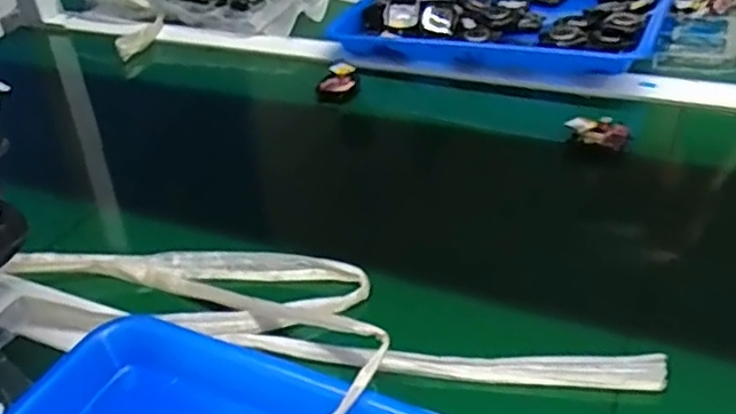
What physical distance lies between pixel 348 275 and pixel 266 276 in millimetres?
57

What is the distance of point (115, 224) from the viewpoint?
1.118m

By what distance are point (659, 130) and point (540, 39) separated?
613 mm

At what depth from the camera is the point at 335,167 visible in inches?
64.44

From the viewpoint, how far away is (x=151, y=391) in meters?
0.437

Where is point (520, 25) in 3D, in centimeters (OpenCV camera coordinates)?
(15.5, -18.5, 74.0)

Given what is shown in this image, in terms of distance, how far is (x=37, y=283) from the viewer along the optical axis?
0.512 m

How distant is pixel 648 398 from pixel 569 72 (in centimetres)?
37.1

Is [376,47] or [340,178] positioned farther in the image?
[340,178]

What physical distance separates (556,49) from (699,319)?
0.286 m

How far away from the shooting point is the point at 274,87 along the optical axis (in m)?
1.565

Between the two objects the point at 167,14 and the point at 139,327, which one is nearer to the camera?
the point at 139,327

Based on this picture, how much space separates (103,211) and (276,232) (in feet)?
2.010

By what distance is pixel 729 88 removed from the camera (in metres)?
0.647

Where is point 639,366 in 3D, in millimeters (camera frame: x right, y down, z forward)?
(147, 87, 405)

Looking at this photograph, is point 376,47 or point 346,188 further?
point 346,188

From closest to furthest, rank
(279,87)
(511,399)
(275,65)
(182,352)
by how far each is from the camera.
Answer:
1. (511,399)
2. (182,352)
3. (275,65)
4. (279,87)

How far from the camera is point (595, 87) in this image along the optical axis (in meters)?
0.687

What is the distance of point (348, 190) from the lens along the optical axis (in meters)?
1.665

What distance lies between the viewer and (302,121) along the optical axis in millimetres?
1570

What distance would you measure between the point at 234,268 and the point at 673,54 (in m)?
0.481

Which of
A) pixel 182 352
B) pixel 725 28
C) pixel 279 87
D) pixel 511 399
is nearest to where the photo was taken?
pixel 511 399

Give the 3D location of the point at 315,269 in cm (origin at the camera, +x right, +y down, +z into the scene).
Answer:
(-3.6, 4.2, 49.8)
